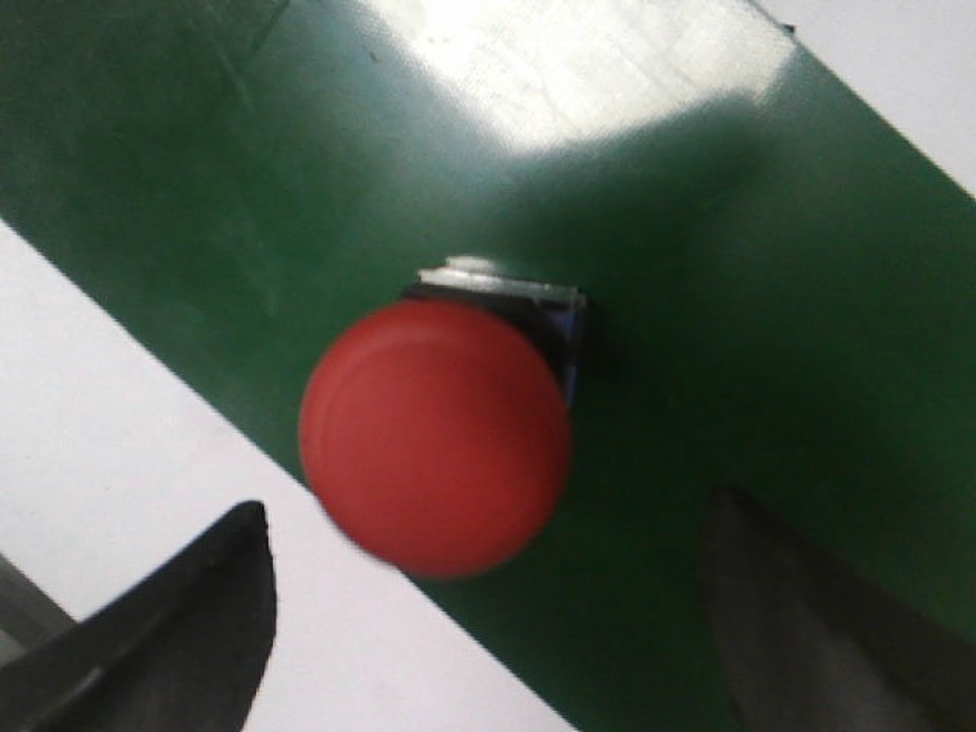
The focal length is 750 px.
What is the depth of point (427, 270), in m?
0.172
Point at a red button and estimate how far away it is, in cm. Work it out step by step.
Location: (435, 426)
Opposite edges: (339, 339), (534, 534)
Size in pixels = √((534 − 339)² + (534 − 339)²) = 276 px
Physical size ≈ 3.9 cm
Depth = focal length × physical size / size in pixels = 750 × 3.9 / 276 = 10.6 cm
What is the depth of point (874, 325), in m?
0.161
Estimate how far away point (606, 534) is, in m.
0.179
